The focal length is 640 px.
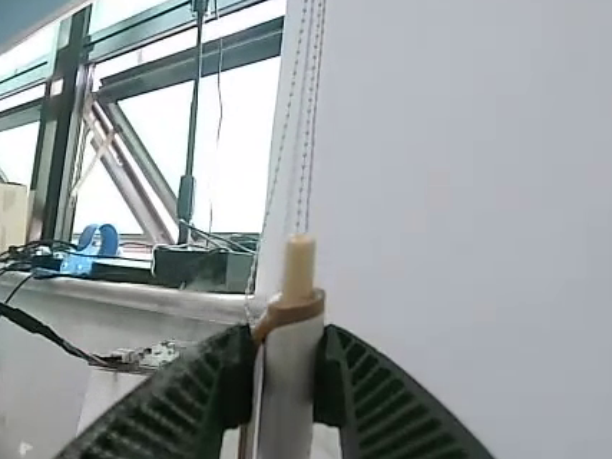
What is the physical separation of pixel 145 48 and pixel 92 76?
0.187 meters

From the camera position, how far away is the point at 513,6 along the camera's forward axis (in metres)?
0.523

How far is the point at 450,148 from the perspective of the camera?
551 millimetres

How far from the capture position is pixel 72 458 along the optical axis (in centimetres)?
8.8

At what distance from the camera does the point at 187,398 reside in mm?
103

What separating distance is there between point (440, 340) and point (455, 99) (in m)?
0.207

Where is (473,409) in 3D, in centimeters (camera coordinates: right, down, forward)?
(13.4, 14.4, 51.8)

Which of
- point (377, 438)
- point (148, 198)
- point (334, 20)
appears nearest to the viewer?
point (377, 438)

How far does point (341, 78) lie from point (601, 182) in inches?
11.24

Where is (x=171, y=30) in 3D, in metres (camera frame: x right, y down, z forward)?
(-0.237, -0.349, 1.136)

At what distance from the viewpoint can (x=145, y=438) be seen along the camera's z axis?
3.68 inches

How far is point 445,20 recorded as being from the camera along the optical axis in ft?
1.867

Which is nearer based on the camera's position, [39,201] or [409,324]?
[409,324]

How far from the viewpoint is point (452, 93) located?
21.86 inches

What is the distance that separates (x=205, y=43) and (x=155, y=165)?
0.254 metres

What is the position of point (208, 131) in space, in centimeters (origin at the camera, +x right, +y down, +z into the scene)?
(-15.5, -15.7, 103.1)

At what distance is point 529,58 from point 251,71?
0.544 meters

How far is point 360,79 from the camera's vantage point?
0.632m

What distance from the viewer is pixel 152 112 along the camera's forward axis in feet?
3.916

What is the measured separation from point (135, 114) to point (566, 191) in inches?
37.11

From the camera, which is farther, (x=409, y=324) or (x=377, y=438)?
(x=409, y=324)

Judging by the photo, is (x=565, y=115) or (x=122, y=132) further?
(x=122, y=132)

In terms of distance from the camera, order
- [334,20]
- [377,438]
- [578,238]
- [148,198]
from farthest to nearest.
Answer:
[148,198], [334,20], [578,238], [377,438]
